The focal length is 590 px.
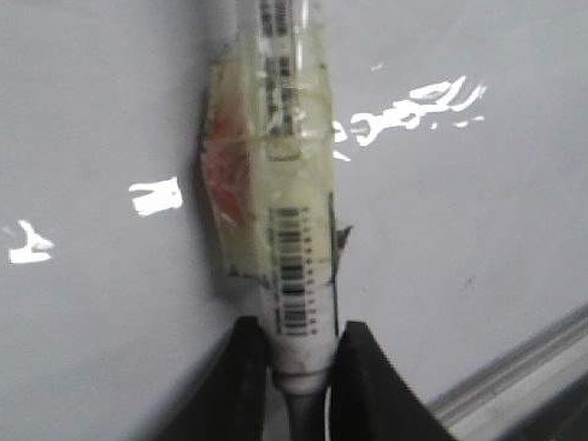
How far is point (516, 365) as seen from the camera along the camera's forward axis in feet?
0.553

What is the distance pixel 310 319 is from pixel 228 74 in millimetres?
46

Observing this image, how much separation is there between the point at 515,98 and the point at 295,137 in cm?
8.8

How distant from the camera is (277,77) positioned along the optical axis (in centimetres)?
9.4

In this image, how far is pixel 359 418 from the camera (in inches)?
3.27

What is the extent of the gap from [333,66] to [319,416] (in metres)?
0.073

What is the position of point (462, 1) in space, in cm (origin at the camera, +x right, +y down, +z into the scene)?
(4.2, -5.5, 14.7)

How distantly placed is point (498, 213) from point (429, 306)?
1.27 inches

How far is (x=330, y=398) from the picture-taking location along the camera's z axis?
4.18 inches

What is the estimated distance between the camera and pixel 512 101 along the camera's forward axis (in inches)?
6.24

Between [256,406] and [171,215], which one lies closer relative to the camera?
[256,406]

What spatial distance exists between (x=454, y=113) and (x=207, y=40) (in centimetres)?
6.7

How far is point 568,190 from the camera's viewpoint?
17.2 cm

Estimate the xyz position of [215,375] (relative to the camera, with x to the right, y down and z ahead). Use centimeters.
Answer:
(-1.2, 2.3, 9.1)

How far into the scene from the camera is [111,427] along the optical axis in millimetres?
116

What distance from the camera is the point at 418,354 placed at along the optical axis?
152 mm

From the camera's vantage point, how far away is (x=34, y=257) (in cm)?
10.5

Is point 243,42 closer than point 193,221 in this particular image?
Yes

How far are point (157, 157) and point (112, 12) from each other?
27 millimetres

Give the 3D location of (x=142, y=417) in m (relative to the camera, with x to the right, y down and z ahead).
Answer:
(-0.029, 0.038, 0.118)
